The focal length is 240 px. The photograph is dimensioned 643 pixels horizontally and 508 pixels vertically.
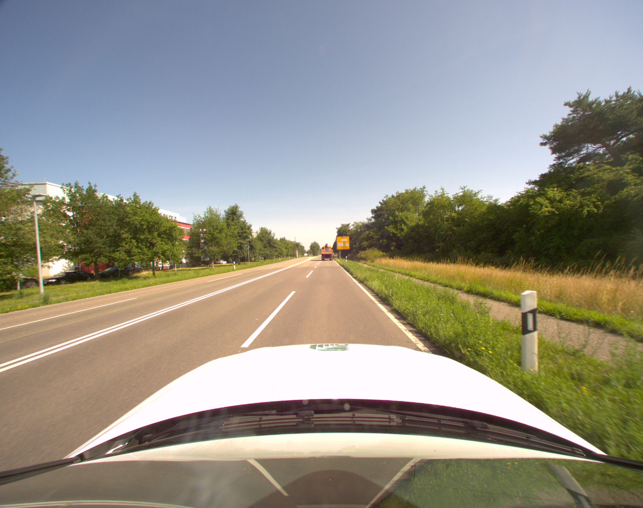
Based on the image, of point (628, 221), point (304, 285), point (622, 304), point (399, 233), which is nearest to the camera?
point (622, 304)

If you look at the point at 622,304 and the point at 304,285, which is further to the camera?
the point at 304,285

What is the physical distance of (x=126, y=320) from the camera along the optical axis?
593 centimetres

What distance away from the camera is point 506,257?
888 inches

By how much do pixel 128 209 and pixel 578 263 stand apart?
4033 cm

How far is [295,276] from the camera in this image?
54.1 feet

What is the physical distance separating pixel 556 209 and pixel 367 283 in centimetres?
1769

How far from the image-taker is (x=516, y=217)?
23.0m

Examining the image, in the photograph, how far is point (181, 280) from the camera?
60.3 ft

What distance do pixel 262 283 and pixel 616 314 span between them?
12.3 meters

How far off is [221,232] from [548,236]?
140 feet

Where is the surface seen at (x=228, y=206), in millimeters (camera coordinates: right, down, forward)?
(-23213, -10902, 57504)

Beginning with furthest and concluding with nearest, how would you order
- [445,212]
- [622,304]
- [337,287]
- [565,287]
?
[445,212] → [337,287] → [565,287] → [622,304]

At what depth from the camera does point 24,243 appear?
45.0ft

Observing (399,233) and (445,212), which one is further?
(399,233)

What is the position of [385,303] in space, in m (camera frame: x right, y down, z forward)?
(1.80, 1.52, 7.35)

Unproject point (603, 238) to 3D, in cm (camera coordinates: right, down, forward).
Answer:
(1855, -94, 1606)

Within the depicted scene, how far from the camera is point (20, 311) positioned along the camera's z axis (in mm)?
8531

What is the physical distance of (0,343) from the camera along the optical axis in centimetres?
465

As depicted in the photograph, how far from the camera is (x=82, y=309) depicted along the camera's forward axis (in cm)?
799

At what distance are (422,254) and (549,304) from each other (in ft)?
97.6

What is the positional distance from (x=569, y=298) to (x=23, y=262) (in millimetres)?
26302

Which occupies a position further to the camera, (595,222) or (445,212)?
(445,212)
